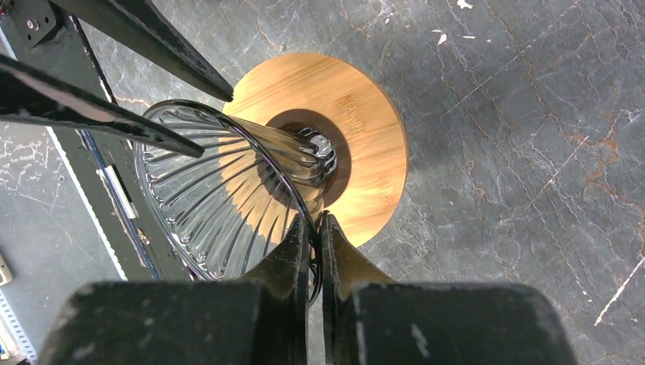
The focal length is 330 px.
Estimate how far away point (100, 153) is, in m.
0.397
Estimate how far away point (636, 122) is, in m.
0.205
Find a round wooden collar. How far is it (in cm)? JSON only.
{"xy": [303, 90], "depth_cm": 18.0}
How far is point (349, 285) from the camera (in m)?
0.073
